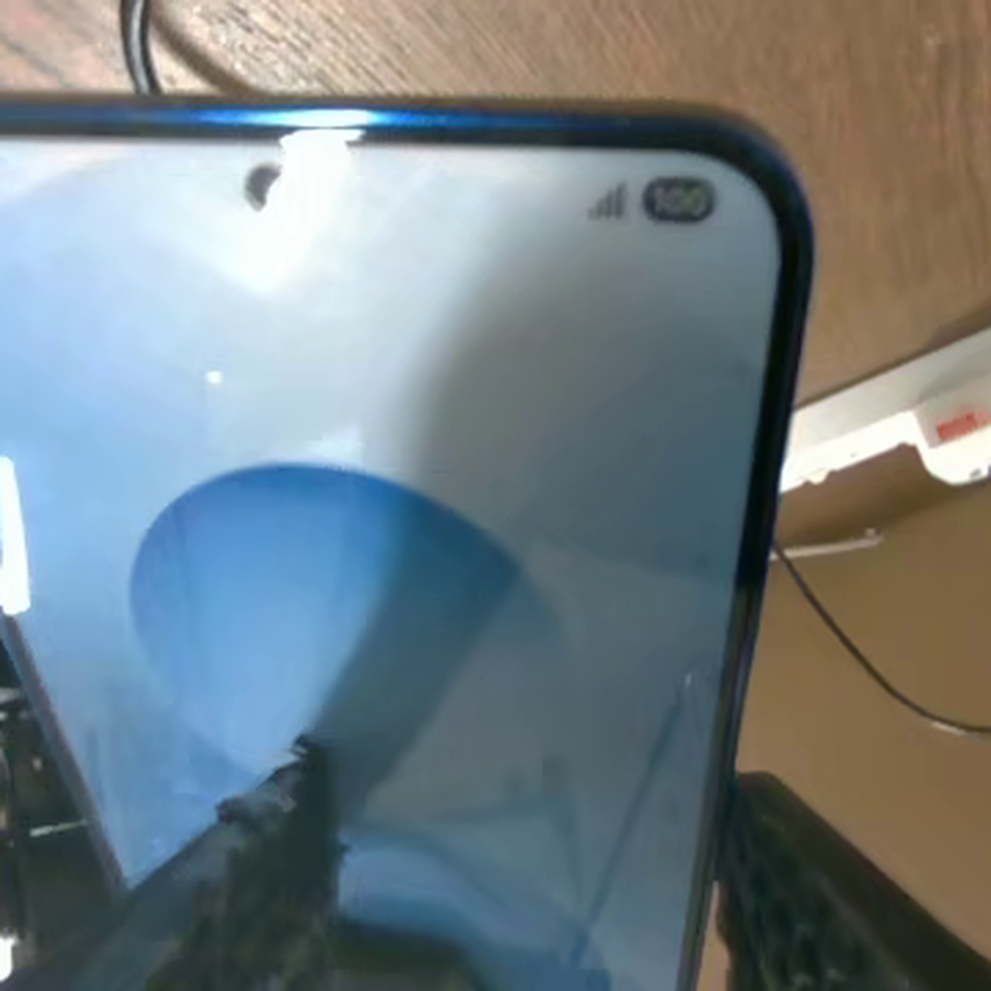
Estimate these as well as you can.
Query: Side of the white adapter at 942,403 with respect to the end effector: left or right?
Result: right
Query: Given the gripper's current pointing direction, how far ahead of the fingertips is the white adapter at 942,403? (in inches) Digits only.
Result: 13.2
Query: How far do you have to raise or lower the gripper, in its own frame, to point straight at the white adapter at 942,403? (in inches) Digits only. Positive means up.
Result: -3.0
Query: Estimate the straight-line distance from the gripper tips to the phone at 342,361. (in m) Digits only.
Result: 0.054
